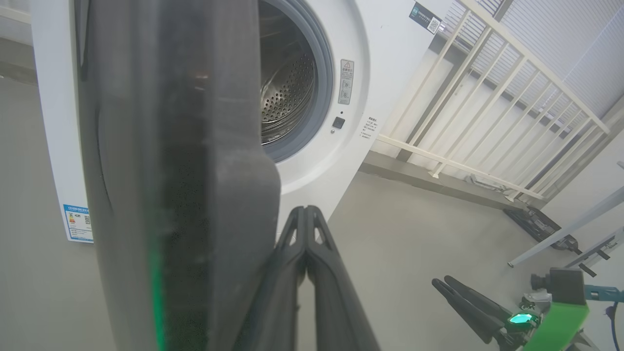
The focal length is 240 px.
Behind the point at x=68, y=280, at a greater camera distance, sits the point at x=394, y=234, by 58.5 centimetres.
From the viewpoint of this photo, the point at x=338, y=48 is 39.9 centimetres away.
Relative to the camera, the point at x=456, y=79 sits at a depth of 135.5 centimetres.
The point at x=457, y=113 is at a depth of 150.0 centimetres.
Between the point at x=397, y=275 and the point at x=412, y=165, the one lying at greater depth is the point at x=412, y=165.
